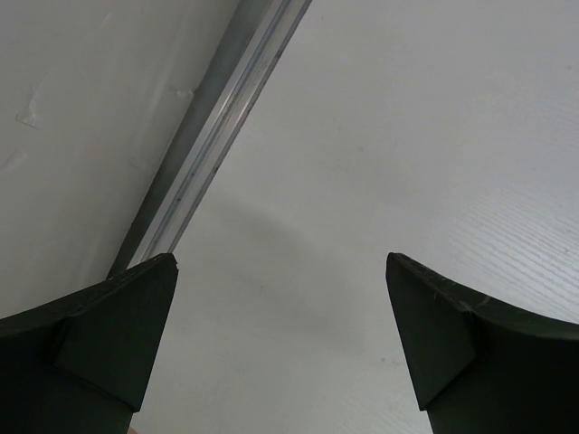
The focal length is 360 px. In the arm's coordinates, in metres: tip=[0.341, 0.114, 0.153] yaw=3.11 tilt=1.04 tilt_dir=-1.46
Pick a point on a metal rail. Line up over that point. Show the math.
Metal rail: pixel (213, 127)
Going straight down, the gripper lands at: (327, 263)
Offset right in the picture ≈ -0.112 m
Offset up in the picture ≈ 0.136 m
Picture right, in the arm's axes = (cos(yaw), sin(yaw)) = (cos(3.11), sin(3.11)) = (-1.000, 0.032)
Picture up, in the arm's axes = (-sin(yaw), cos(yaw)) = (-0.032, -1.000)
Move = offset right × picture right + offset up × picture up = -0.112 × (-1.000, 0.032) + 0.136 × (-0.032, -1.000) = (0.108, -0.140) m
Target = tip + move = (0.341, 0.114) + (0.108, -0.140) = (0.449, -0.026) m
Distance to move = √(0.108² + (-0.140)²) = 0.177 m
Lined up before moving (within 0.02 m)? 0.177 ≥ 0.02, so no
